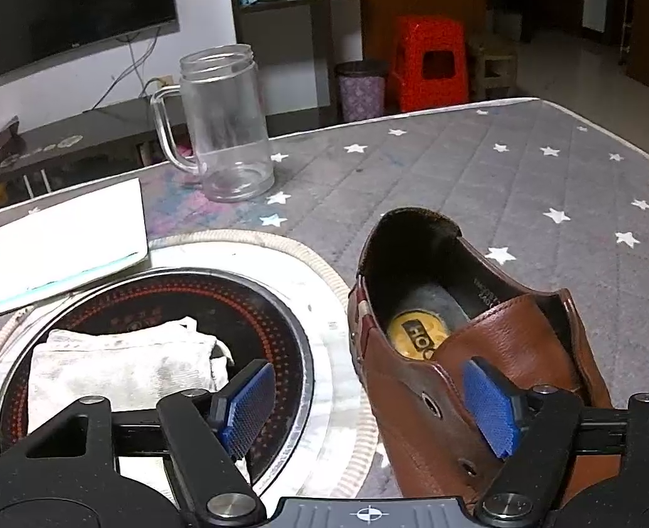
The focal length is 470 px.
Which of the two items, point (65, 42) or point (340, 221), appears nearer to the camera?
point (340, 221)

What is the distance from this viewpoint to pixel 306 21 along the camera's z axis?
2.01 m

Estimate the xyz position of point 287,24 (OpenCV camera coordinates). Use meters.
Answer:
(-0.194, -1.118, 1.996)

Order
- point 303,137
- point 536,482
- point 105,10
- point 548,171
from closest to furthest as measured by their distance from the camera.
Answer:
point 536,482 → point 548,171 → point 303,137 → point 105,10

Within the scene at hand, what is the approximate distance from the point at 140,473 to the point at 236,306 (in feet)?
0.47

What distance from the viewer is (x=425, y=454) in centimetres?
16.6

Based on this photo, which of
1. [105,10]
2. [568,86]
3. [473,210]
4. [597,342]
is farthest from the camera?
[568,86]

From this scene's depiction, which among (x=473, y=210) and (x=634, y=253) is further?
(x=473, y=210)

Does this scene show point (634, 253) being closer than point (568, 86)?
Yes

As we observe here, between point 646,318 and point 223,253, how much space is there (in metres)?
0.33

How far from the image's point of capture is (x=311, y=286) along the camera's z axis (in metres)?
0.33

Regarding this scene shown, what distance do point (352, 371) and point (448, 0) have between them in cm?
252.8

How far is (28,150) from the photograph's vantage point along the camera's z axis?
178.7 cm

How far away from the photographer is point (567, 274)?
0.32 m

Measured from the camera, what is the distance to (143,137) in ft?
5.85

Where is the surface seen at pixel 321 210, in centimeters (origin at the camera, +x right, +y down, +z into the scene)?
(-0.2, -4.7, 41.2)

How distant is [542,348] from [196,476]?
0.14 meters

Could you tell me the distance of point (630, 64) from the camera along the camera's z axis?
301.8 centimetres

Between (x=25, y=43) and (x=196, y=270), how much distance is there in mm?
2220

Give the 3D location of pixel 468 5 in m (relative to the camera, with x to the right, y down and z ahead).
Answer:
(0.777, -1.451, 2.249)

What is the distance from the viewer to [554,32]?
159.20 inches

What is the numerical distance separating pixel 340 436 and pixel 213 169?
0.29 m

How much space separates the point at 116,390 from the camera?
0.25 meters
